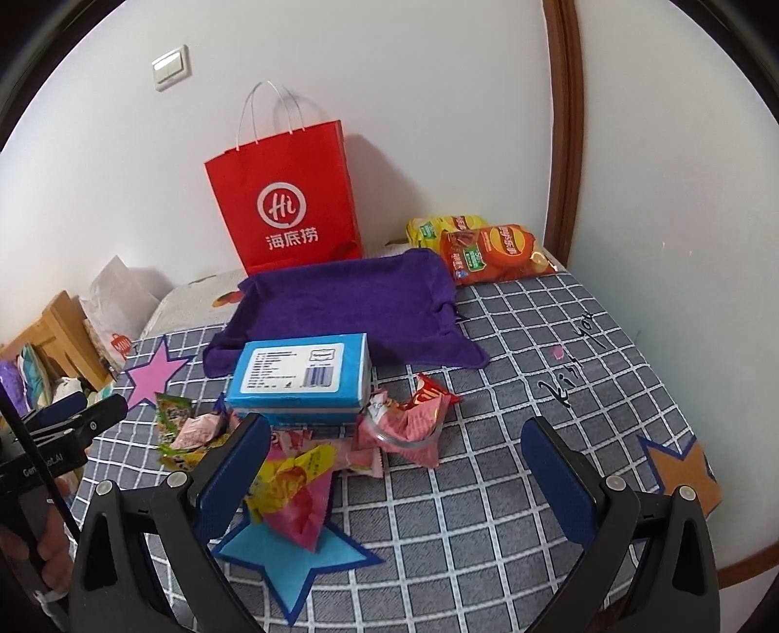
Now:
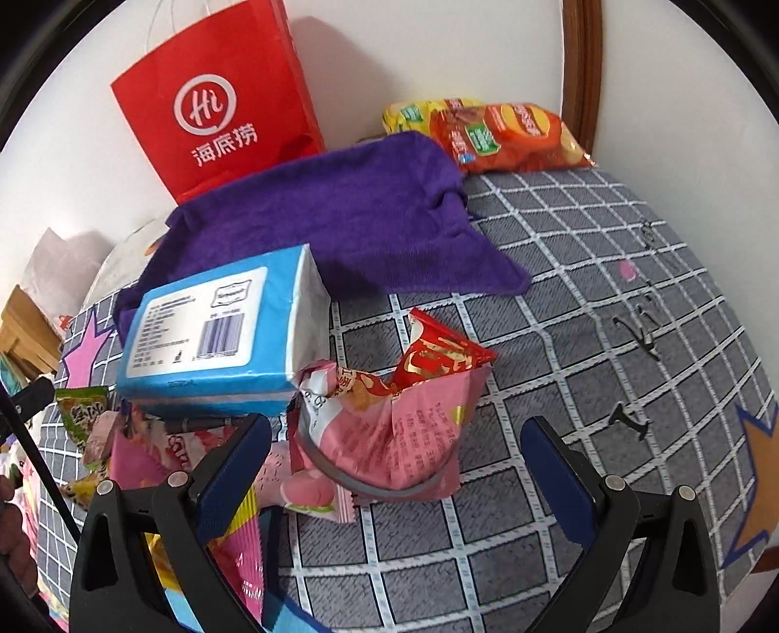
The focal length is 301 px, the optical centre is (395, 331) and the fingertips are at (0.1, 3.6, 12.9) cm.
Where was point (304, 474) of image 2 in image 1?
[357, 451]
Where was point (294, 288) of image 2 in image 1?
[360, 357]
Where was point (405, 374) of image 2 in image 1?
[413, 404]
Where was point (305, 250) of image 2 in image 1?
[364, 337]
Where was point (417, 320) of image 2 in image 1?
[421, 379]
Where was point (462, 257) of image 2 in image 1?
[449, 346]
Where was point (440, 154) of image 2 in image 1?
[444, 272]
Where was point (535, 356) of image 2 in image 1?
[485, 401]
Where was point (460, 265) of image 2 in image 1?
[448, 351]
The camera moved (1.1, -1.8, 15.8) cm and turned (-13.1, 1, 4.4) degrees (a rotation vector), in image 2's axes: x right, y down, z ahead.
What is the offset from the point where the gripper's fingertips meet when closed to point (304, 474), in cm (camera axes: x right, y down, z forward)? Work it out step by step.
Match in image 1: (357, 451)
Lens distortion: large, but it mostly cancels out here
Without the rotation = (357, 451) rotated by (13.1, -1, -4.4) degrees = (360, 379)
Parallax in y = 379 - 474 = -95 px
Pixels from centre = 379 - 331 = 48 px
Depth = (focal length * move down - pixels from centre * move ahead) / parallax = (301 * (-1.8) - 48 * 15.8) / (-95) = (-541.8 - 758.4) / (-95) = -1300.2 / (-95) = 13.7 cm
Right of the camera: about -4.7 cm
Down from the camera: about 7.3 cm
From the fingertips = (right, down, depth) - fingertips = (-4.7, 7.3, 13.7) - (0.1, 3.6, 12.9) = (-4.8, 3.7, 0.8) cm
If I closed now, would that point be between the fingertips? no
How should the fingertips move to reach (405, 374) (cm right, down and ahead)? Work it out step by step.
Match in image 1: (413, 404)
Lens distortion: too large to triangulate
Depth: about 15.4 cm
Right of the camera = (x - centre x) * depth / focal length = (405 - 395) * 15.4 / 301 = 0.5 cm
Down from the camera = (y - centre y) * depth / focal length = (374 - 331) * 15.4 / 301 = 2.2 cm
From the fingertips = (right, down, depth) - fingertips = (0.5, 2.2, 15.4) - (0.1, 3.6, 12.9) = (0.4, -1.4, 2.5) cm
If I closed now, would that point be between the fingertips? no
